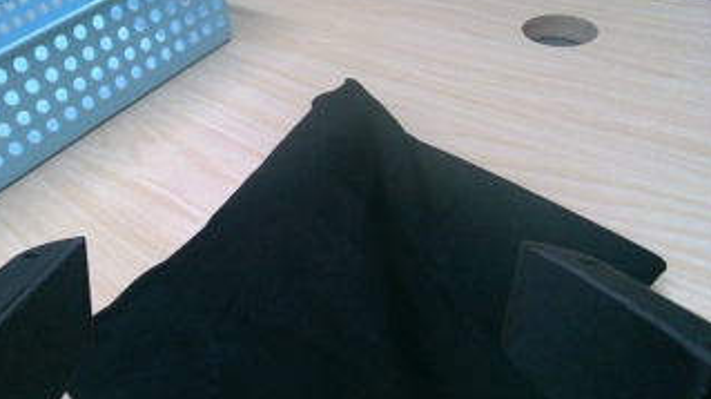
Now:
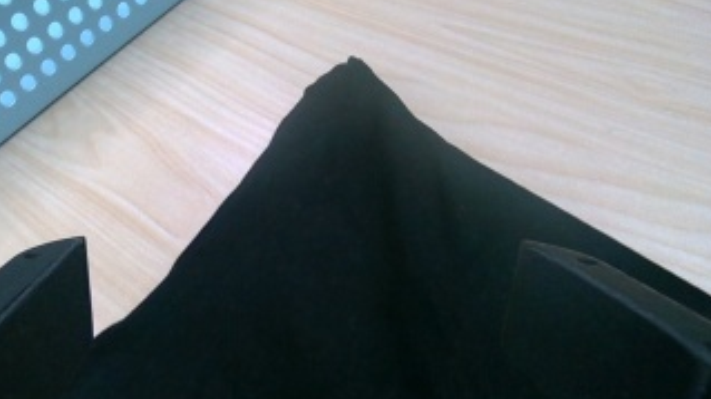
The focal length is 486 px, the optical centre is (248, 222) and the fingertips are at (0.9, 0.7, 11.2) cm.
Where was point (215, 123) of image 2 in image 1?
[239, 136]
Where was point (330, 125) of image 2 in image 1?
[331, 131]
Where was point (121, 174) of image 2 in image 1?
[161, 172]
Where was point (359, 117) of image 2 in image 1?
[355, 124]
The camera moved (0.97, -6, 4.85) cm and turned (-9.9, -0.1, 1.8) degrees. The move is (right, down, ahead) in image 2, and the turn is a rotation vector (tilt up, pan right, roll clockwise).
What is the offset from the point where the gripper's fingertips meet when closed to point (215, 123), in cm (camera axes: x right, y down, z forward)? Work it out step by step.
Match in image 1: (239, 136)
Lens distortion: small
Without the rotation = (239, 136) rotated by (9.9, 0.1, -1.8) degrees = (235, 46)
Parallax in y = 46 − 123 = -77 px
Pixels from centre = 46 − 222 = -176 px
Depth = (focal length × move down − pixels from centre × move ahead) ÷ parallax = (486 × (-6) − (-176) × 4.85) ÷ (-77) = (-2916 − (-853.6)) ÷ (-77) = -2062.4 ÷ (-77) = 26.8 cm
Right of the camera = (x − centre x) × depth ÷ focal length = (215 − 248) × 26.8 ÷ 486 = -1.8 cm
Down from the camera = (y − centre y) × depth ÷ focal length = (123 − 222) × 26.8 ÷ 486 = -5.5 cm
From the fingertips = (right, down, depth) − fingertips = (-1.8, -5.5, 26.8) − (0.9, 0.7, 11.2) = (-2.7, -6.2, 15.6) cm
Between the fingers? no
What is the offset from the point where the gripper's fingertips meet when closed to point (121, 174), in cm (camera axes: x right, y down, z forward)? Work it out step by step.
Match in image 1: (161, 172)
Lens distortion: small
Without the rotation = (161, 172) rotated by (9.9, 0.1, -1.8) degrees = (156, 88)
Parallax in y = 88 − 174 = -86 px
Pixels from centre = 88 − 222 = -134 px
Depth = (focal length × move down − pixels from centre × move ahead) ÷ parallax = (486 × (-6) − (-134) × 4.85) ÷ (-86) = (-2916 − (-649.9)) ÷ (-86) = -2266.1 ÷ (-86) = 26.3 cm
Right of the camera = (x − centre x) × depth ÷ focal length = (121 − 248) × 26.3 ÷ 486 = -6.9 cm
Down from the camera = (y − centre y) × depth ÷ focal length = (174 − 222) × 26.3 ÷ 486 = -2.6 cm
From the fingertips = (right, down, depth) − fingertips = (-6.9, -2.6, 26.3) − (0.9, 0.7, 11.2) = (-7.8, -3.3, 15.1) cm
Between the fingers? no
